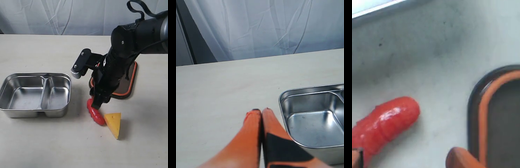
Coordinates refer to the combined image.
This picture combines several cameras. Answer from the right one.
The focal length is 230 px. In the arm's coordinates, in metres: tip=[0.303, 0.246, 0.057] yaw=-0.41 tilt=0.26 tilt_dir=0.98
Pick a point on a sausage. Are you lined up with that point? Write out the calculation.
Sausage: pixel (378, 128)
Where the gripper would land: (403, 133)
Offset right in the picture ≈ -0.018 m
Offset up in the picture ≈ 0.009 m
Picture right, in the arm's axes = (cos(yaw), sin(yaw)) = (cos(-0.41), sin(-0.41)) = (0.917, -0.399)
Picture up, in the arm's axes = (-sin(yaw), cos(yaw)) = (0.399, 0.917)
Move = offset right × picture right + offset up × picture up = -0.018 × (0.917, -0.399) + 0.009 × (0.399, 0.917) = (-0.013, 0.015) m
Goal = tip + move = (0.303, 0.246) + (-0.013, 0.015) = (0.290, 0.261) m
Distance to move = √((-0.013)² + 0.015²) = 0.01985 m
Lined up (within 0.02 m)? 0.01985 < 0.02, so yes
